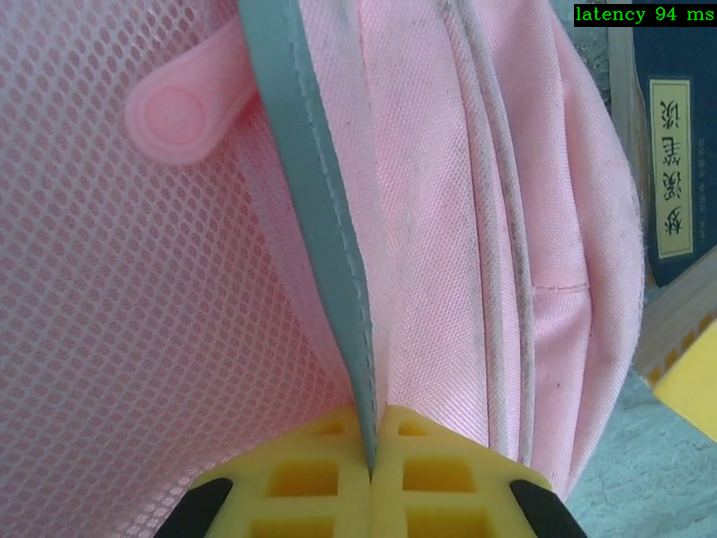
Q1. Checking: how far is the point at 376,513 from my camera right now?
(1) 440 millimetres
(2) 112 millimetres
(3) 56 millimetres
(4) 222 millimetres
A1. 3

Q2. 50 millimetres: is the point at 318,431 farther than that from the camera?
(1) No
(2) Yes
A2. 2

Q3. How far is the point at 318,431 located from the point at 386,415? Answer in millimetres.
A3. 14 millimetres

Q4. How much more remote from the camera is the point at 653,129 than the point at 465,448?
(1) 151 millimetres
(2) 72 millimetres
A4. 1

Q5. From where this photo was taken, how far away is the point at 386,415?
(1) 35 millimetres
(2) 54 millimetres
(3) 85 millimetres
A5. 3

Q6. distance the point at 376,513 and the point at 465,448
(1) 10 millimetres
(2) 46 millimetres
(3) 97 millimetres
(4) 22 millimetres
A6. 4

